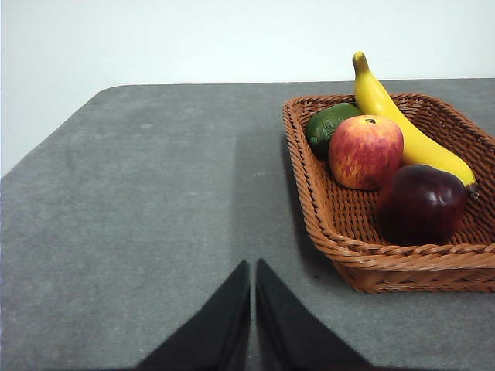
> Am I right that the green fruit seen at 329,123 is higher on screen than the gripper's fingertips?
yes
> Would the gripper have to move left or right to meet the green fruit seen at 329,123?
right
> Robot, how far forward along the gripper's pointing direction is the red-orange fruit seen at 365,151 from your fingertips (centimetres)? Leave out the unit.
20.6
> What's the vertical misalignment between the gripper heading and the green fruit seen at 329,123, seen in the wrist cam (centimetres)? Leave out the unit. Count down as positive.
-0.1
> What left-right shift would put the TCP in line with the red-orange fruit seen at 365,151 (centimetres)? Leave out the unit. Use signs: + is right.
10.1
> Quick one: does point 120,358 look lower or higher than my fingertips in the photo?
lower
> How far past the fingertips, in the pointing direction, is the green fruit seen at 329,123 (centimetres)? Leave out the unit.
27.9
